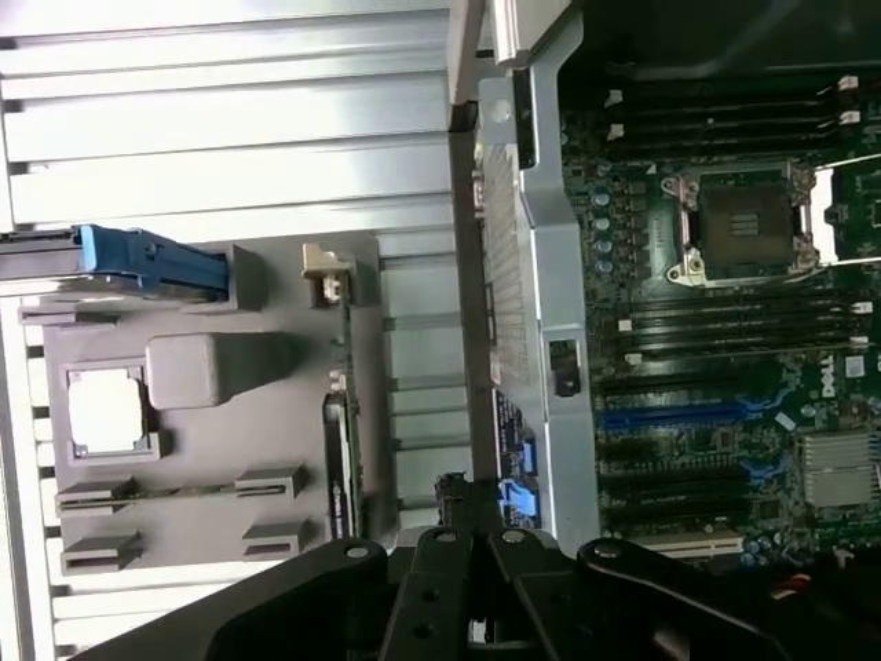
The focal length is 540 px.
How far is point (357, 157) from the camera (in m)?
0.351
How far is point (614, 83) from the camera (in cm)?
33.1
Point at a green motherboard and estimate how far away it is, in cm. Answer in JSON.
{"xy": [726, 196], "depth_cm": 33.6}
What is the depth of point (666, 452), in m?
0.341
